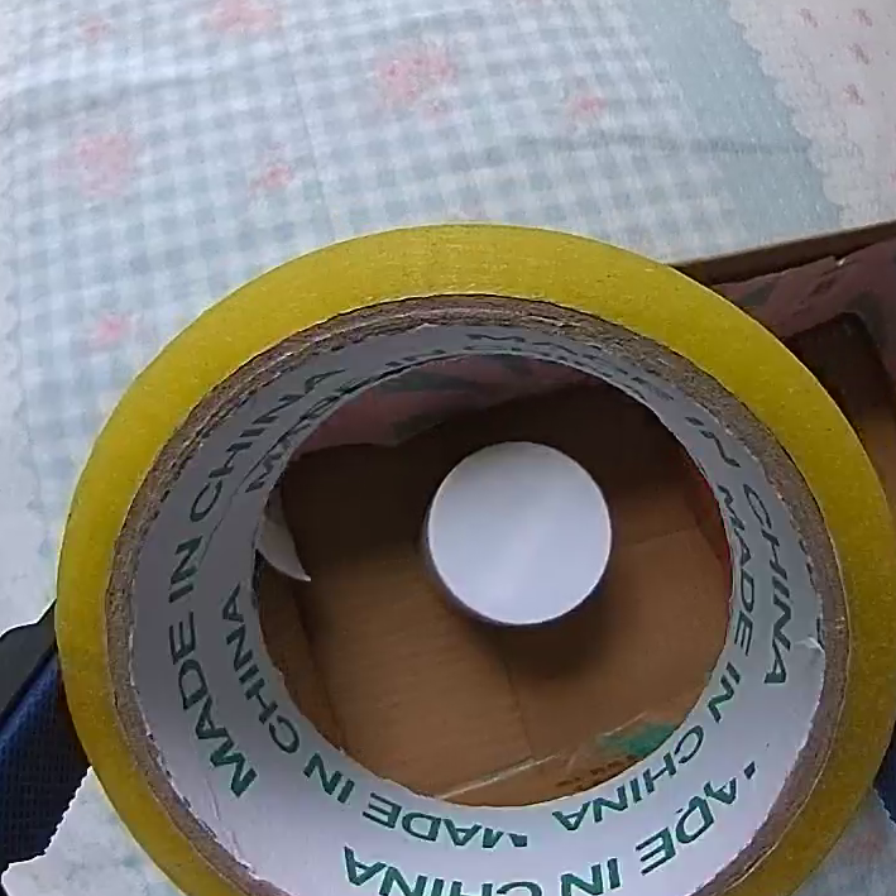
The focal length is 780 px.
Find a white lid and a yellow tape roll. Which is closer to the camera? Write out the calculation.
White lid: pixel (520, 536), depth ≈ 27.6 cm
Yellow tape roll: pixel (401, 895), depth ≈ 8.6 cm
Comparison: 8.6 < 27.6
Closer to the camera: yellow tape roll
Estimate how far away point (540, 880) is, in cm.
9.0
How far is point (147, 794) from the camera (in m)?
0.078
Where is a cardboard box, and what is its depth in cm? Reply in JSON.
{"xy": [450, 707], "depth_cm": 28.7}
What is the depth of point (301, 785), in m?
0.100
